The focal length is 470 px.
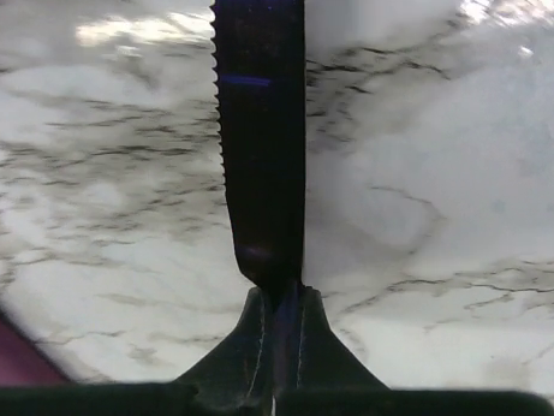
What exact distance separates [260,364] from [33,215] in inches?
4.38

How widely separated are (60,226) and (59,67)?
6.1cm

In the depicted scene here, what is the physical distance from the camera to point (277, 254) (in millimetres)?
124

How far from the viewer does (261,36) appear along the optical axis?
8.6 centimetres

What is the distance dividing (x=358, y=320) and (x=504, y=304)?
50 millimetres

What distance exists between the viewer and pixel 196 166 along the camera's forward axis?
0.14 m

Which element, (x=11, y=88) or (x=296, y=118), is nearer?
(x=296, y=118)

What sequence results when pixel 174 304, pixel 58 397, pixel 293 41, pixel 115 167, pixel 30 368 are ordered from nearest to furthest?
pixel 58 397
pixel 293 41
pixel 115 167
pixel 174 304
pixel 30 368

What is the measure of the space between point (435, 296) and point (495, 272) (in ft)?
0.07

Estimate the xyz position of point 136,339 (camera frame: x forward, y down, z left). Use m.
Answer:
(0.206, 0.057, 0.061)

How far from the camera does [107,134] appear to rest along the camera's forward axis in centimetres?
13.3

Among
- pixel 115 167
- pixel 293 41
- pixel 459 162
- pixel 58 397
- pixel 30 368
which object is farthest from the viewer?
pixel 30 368

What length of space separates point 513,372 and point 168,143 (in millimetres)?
153

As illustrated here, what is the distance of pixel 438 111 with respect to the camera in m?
0.11

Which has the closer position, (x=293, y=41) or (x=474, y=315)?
(x=293, y=41)

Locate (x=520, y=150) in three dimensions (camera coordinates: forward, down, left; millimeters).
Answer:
(113, -14, -60)

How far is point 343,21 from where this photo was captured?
0.10 m

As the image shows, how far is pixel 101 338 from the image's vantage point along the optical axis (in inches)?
8.31

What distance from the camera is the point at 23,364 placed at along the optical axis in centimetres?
21.3

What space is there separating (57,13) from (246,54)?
0.05 metres

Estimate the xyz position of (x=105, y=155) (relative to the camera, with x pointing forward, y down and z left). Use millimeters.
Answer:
(138, -15, 49)

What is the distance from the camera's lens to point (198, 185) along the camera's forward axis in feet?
0.46

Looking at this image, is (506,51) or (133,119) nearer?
(506,51)
